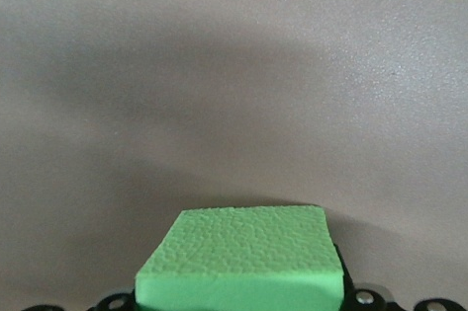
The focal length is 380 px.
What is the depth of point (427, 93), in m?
0.156
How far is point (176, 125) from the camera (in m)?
0.160
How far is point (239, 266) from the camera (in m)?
0.112
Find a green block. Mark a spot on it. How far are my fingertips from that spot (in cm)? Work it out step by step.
Where the fingertips would meet: pixel (251, 260), depth ≈ 16.4 cm
Green block: pixel (239, 281), depth ≈ 10.6 cm
Ahead = object depth − fingertip depth = 10.6 − 16.4 = -5.8 cm
Right of the fingertips ≈ 0.1 cm
Down from the fingertips ≈ -1.5 cm
Total distance = √(ahead² + right² + down²) = √((-5.8)² + 0.1² + (-1.5)²) = 6.0 cm
